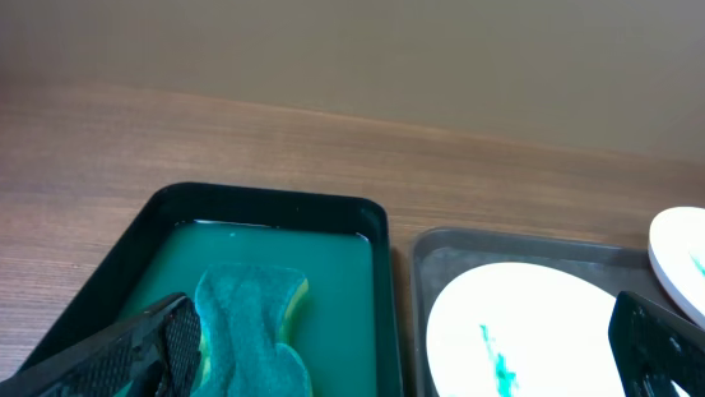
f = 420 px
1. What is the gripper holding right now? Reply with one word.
Nothing
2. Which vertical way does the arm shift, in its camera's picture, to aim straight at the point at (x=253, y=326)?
down
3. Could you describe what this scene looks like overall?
Two trays sit side by side on a wooden surface in front of a plain wall. The left one has a crumpled piece of cloth in it, and the right one has a round white plate with a small painted-looking mark. Part of another white round item shows at the right edge, and dark gripper fingers reach in from the bottom corners.
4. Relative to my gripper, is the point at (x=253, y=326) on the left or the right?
left
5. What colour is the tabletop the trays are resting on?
Brown
